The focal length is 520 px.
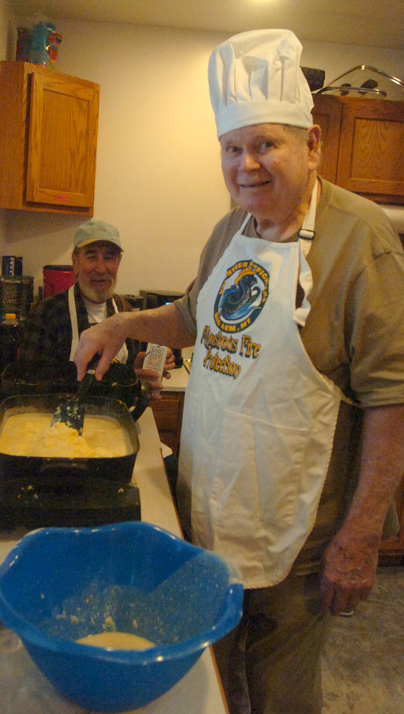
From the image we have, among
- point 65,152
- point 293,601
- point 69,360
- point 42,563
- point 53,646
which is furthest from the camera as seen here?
point 65,152

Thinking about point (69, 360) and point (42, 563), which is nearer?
point (42, 563)

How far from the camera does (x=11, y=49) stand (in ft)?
8.57

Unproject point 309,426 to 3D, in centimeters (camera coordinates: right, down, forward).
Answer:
(19, 12, 90)

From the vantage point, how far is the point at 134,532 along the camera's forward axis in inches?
27.4

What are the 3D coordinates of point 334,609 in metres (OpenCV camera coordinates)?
(0.25, 0.47, 0.97)

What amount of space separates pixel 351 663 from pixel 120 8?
306cm

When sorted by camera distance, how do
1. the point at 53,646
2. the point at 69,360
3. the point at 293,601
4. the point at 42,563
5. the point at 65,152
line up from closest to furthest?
1. the point at 53,646
2. the point at 42,563
3. the point at 293,601
4. the point at 69,360
5. the point at 65,152

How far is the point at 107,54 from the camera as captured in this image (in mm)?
2750

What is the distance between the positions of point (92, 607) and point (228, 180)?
0.75 meters

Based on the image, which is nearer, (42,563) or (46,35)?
(42,563)

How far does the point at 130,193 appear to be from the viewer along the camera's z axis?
2896 mm

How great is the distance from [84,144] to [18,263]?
690mm

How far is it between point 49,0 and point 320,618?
9.22 ft

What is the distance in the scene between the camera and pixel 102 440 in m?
1.06

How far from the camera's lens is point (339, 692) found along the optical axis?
1.79 meters

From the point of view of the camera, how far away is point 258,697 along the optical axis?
3.48ft

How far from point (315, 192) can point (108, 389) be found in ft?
2.12

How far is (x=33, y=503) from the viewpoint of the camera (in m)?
0.79

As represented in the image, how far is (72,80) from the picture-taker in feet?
8.09

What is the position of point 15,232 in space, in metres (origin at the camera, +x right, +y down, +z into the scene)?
(-1.02, -0.67, 2.83)

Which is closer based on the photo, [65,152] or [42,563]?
[42,563]

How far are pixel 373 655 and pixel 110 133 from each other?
2750mm
